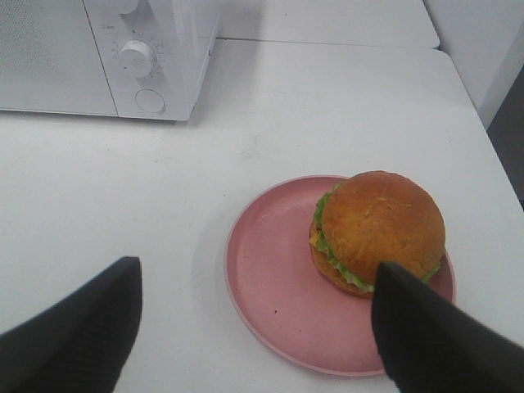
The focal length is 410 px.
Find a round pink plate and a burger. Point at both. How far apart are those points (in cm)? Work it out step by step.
Round pink plate: at (262, 286), depth ≈ 38.0 cm
Burger: at (381, 225), depth ≈ 30.5 cm
Difference in the image plane ≈ 10.9 cm
Depth difference = 38.0 − 30.5 = 7.5 cm
Total distance = √(difference in the image plane² + depth difference²) = √(10.9² + 7.5²) = 13.2 cm
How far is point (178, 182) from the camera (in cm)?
47.4
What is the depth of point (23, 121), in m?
0.55
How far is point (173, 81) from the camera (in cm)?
48.2
